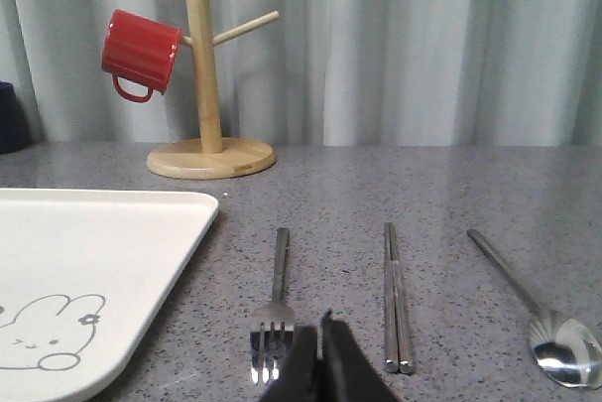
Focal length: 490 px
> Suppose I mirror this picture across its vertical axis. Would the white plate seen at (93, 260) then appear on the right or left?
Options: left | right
right
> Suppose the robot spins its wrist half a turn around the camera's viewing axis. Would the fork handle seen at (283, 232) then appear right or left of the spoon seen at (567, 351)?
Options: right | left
right
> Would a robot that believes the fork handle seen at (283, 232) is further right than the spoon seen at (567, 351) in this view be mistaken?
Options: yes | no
yes
